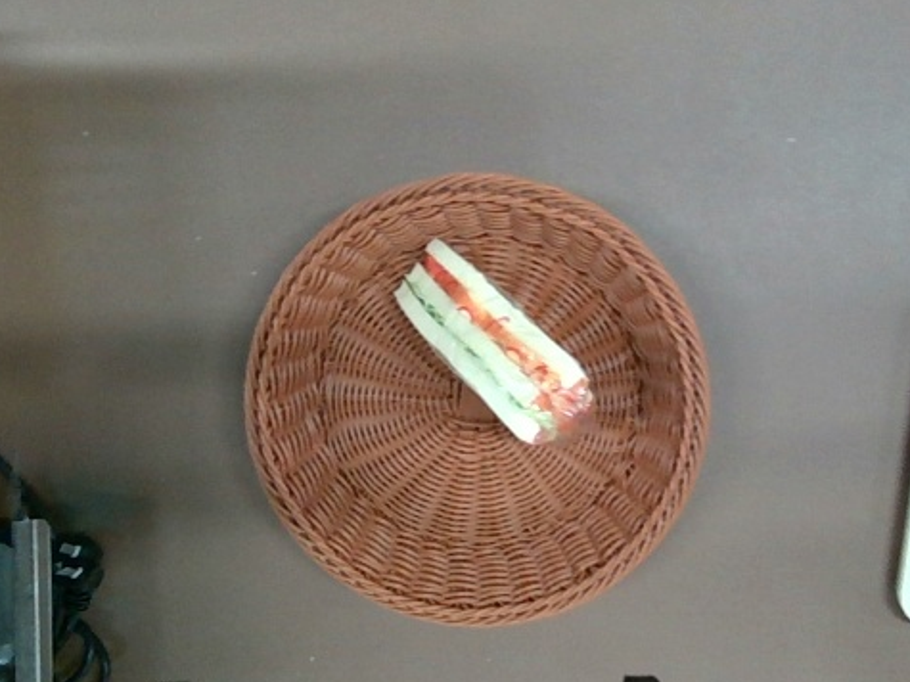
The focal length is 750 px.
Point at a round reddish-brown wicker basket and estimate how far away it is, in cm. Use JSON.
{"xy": [376, 502], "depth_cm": 52.5}
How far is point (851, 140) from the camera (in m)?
0.496
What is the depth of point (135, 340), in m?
0.507
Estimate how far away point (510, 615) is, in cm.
50.2
